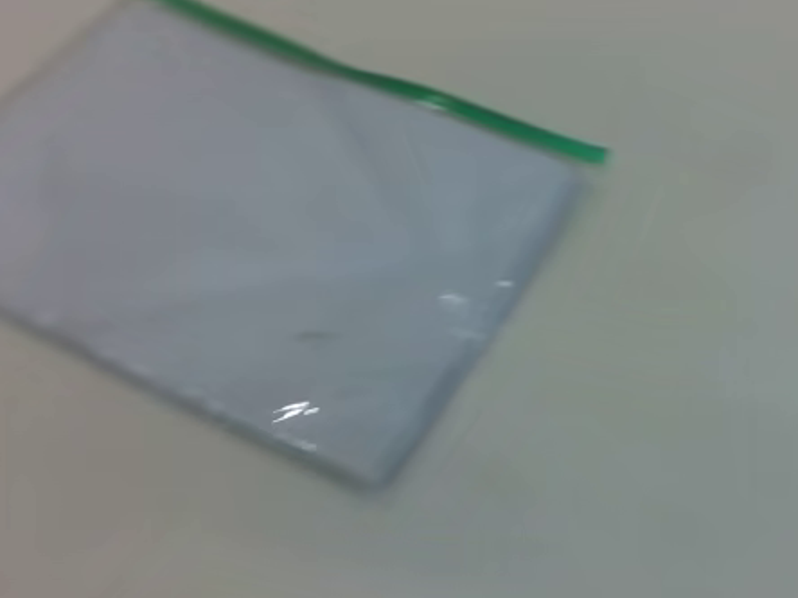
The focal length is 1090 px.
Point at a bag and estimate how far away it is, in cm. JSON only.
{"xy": [257, 261], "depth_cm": 56.2}
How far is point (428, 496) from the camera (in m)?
0.50
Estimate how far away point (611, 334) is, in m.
0.56
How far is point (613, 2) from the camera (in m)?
0.69
